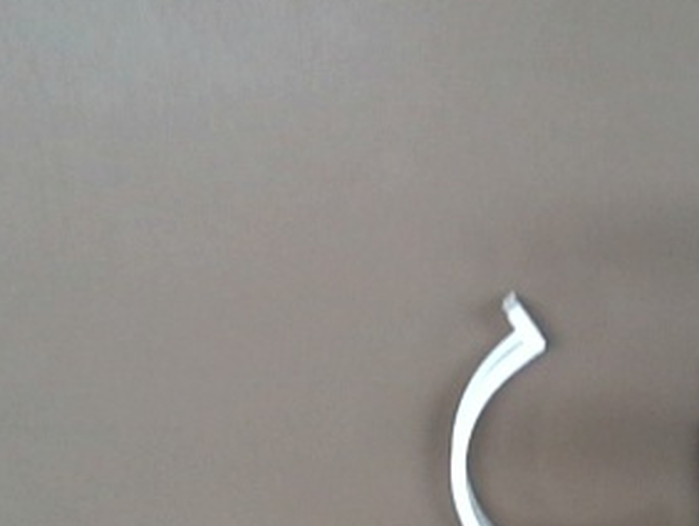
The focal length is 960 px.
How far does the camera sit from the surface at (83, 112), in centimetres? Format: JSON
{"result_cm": 50.4}
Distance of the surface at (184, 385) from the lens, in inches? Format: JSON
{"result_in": 20.5}
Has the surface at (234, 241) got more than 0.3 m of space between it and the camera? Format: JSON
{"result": true}
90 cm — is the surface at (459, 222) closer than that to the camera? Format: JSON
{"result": true}
